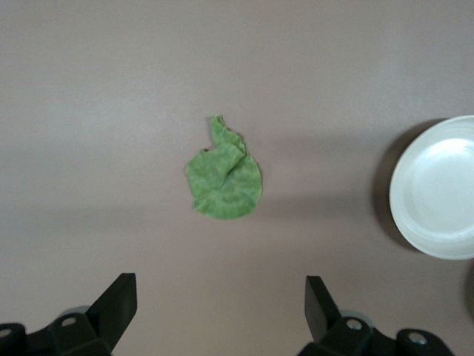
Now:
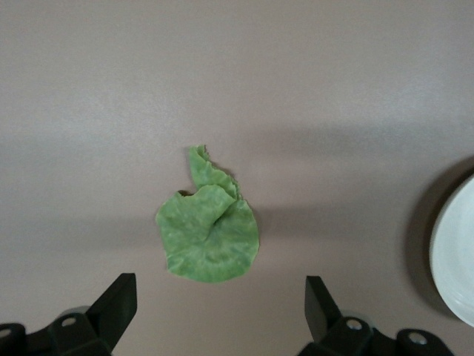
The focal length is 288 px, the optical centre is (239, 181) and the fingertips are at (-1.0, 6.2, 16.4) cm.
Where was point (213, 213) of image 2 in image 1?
[228, 164]
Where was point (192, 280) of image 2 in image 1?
[212, 218]
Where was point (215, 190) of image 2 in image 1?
[229, 146]
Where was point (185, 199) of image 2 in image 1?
[207, 154]
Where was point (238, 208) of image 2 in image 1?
[246, 161]
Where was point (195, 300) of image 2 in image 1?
[214, 233]
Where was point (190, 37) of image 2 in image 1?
[211, 34]
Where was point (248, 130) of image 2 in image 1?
[253, 104]
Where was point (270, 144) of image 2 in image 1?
[270, 115]
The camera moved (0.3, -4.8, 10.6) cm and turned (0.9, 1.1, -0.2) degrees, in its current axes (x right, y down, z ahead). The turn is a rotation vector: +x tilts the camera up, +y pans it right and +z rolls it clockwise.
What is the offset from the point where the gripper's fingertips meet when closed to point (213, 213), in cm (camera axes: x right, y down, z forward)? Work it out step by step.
In image 1: (228, 164)
Lens distortion: small
Corrected for the turn = (228, 164) rotated by (-0.9, -1.1, 0.2) degrees = (223, 168)
Shift in y = 168 - 213 = -45 px
Pixels from centre = 168 - 181 = -13 px
Depth = (focal length * move down - pixels from centre * move ahead) / shift = (288 * (-4.8) - (-13) * 10.6) / (-45) = (-1382.4 - (-137.8)) / (-45) = -1244.6 / (-45) = 27.7 cm
Right of the camera = (x - centre x) * depth / focal length = (213 - 239) * 27.7 / 288 = -2.5 cm
Down from the camera = (y - centre y) * depth / focal length = (213 - 181) * 27.7 / 288 = 3.1 cm
From the fingertips = (right, down, depth) - fingertips = (-2.5, 3.1, 27.7) - (-1.0, 6.2, 16.4) = (-1.5, -3.1, 11.3) cm
Between the fingers? no
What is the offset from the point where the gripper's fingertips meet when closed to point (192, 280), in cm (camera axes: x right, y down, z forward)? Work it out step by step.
In image 1: (212, 218)
Lens distortion: small
Corrected for the turn = (212, 218) rotated by (-0.9, -1.1, 0.2) degrees = (206, 223)
Shift in y = 223 - 280 = -57 px
Pixels from centre = 223 - 181 = 42 px
Depth = (focal length * move down - pixels from centre * move ahead) / shift = (288 * (-4.8) - 42 * 10.6) / (-57) = (-1382.4 - 445.2) / (-57) = -1827.6 / (-57) = 32.1 cm
Right of the camera = (x - centre x) * depth / focal length = (192 - 239) * 32.1 / 288 = -5.2 cm
Down from the camera = (y - centre y) * depth / focal length = (280 - 181) * 32.1 / 288 = 11.0 cm
From the fingertips = (right, down, depth) - fingertips = (-5.2, 11.0, 32.1) - (-1.0, 6.2, 16.4) = (-4.2, 4.8, 15.7) cm
Between the fingers? no
